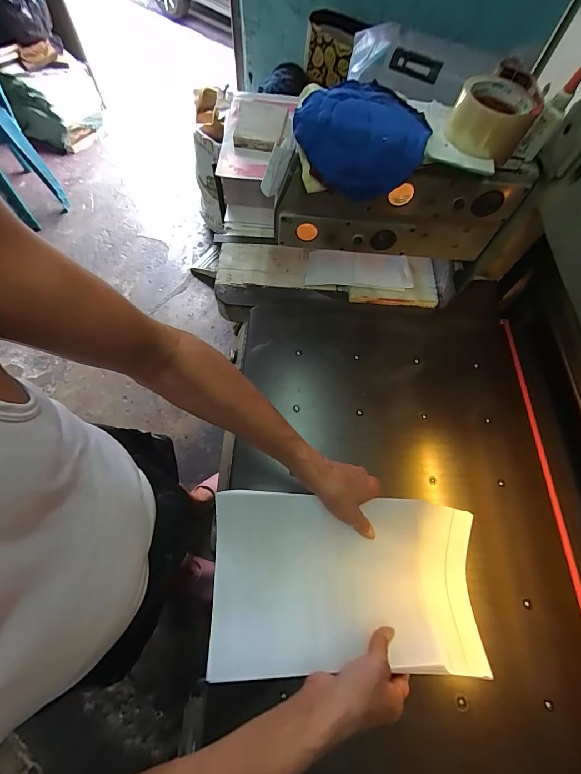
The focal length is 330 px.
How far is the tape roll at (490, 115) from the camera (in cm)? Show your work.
Edge pixels: (507, 79), (471, 156)
Actual size ≈ 11.3 cm
Apparent size = √((507 - 471)² + (156 - 79)²) = 85 px
Distance from the camera = focal length · actual size / apparent size = 330 · 11.3 / 85 = 43.9 cm
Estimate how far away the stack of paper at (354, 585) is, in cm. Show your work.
Edge pixels: (207, 659), (488, 659)
Actual size ≈ 36.8 cm
Apparent size = 488 - 207 = 281 px
Distance from the camera = focal length · actual size / apparent size = 330 · 36.8 / 281 = 43.2 cm
